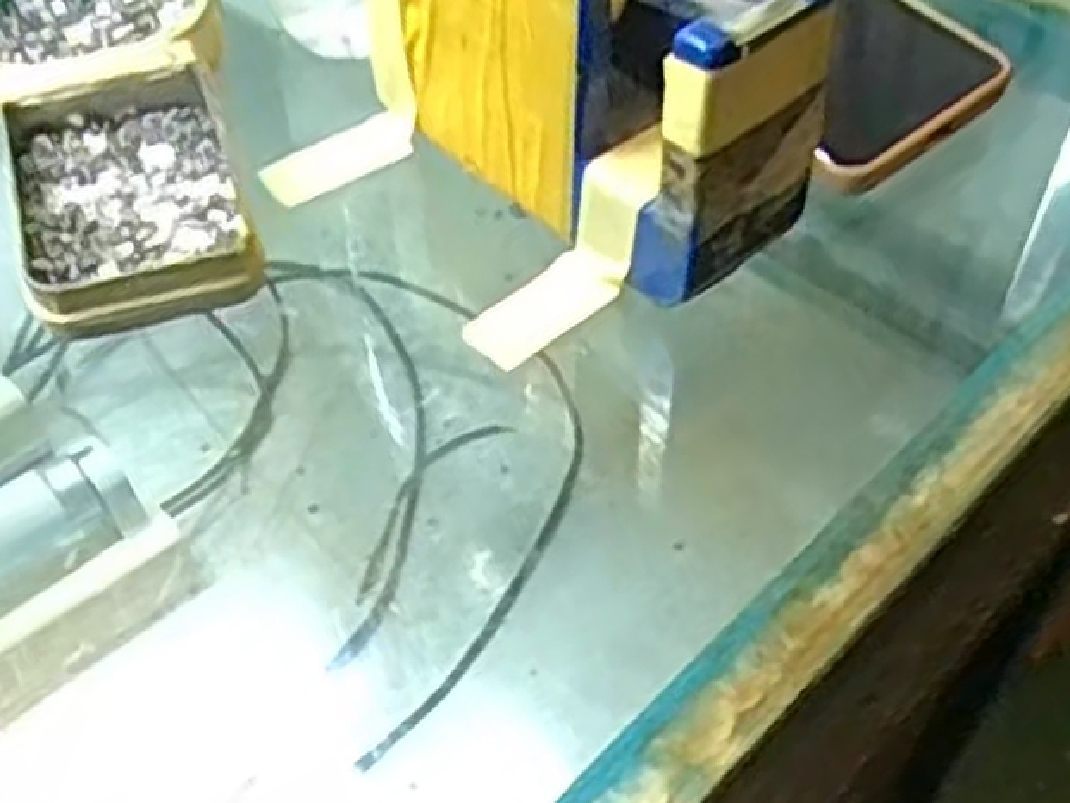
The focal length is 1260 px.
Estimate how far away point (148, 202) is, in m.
0.34
